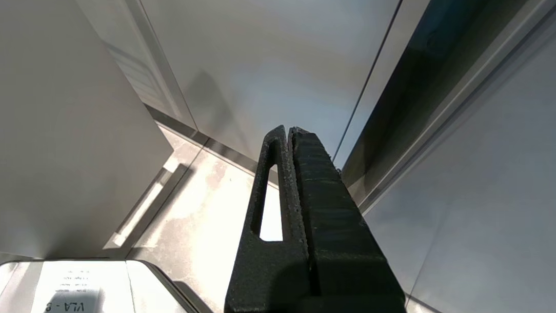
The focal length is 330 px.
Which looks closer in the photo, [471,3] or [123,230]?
[471,3]

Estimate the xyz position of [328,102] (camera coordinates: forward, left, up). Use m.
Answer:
(0.408, -0.061, 0.066)

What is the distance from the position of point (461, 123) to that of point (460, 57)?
5.1 centimetres

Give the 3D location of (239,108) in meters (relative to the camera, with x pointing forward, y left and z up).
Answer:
(0.543, 0.064, 0.080)

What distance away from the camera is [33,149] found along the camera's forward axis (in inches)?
15.87

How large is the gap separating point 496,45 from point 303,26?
0.591 feet

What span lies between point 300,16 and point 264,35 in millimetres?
59

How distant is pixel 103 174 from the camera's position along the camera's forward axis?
55.9 centimetres

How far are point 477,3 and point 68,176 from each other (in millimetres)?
539

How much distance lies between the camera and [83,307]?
0.49 m

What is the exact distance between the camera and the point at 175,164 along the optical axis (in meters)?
0.84

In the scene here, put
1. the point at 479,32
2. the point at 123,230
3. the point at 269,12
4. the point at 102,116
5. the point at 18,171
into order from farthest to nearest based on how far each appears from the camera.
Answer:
the point at 123,230
the point at 102,116
the point at 18,171
the point at 269,12
the point at 479,32

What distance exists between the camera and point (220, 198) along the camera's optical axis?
2.640ft

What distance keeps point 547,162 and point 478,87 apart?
6.2cm

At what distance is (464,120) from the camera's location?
0.22m

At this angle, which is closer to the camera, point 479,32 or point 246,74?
point 479,32

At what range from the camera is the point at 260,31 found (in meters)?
0.35

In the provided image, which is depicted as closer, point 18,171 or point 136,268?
point 18,171

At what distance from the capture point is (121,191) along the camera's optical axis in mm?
639

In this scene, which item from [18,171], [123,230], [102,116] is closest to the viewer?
[18,171]

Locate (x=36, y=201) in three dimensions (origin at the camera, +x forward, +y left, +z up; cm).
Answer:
(45.1, 34.2, -6.4)

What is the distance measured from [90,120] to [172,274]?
43.6cm

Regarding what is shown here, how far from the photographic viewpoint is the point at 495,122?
0.20 meters
